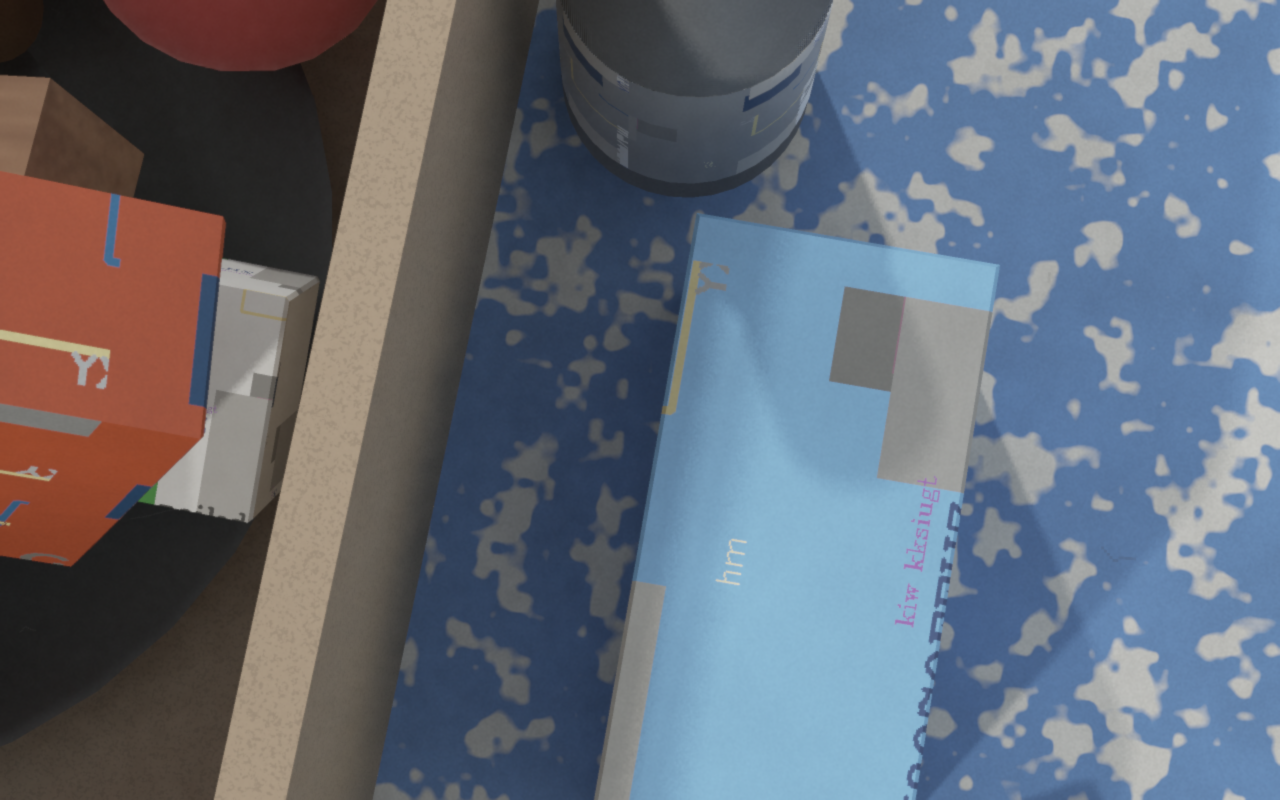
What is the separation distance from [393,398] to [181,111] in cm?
15.7

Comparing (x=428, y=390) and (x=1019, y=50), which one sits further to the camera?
(x=1019, y=50)

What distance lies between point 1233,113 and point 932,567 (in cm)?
16.0

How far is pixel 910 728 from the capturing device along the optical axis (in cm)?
59.2

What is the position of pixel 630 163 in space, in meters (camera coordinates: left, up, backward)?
(0.002, 0.053, -0.670)

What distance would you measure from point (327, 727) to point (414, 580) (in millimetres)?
124

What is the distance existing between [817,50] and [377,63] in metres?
0.133

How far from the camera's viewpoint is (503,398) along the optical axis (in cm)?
68.3

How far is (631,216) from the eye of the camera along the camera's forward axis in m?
0.689

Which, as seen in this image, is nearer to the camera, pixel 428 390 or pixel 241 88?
pixel 428 390

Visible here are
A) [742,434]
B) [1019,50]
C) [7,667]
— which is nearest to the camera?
[742,434]

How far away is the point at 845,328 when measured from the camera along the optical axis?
60.4 cm

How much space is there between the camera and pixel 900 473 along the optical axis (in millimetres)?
600

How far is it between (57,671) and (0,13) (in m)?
0.142

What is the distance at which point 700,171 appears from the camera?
0.664 meters

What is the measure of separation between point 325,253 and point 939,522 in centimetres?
15.4

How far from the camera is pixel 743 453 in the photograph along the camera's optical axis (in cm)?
60.0

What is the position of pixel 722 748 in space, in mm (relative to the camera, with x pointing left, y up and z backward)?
(-16, -69, -591)

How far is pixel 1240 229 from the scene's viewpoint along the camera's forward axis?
2.264 feet

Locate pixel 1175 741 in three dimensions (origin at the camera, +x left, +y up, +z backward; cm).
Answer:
(-12.0, -7.7, -67.2)

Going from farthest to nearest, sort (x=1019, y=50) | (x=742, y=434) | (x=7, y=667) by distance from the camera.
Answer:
(x=1019, y=50) → (x=7, y=667) → (x=742, y=434)

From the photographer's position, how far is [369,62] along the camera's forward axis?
692 millimetres

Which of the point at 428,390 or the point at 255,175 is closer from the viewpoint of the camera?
the point at 428,390
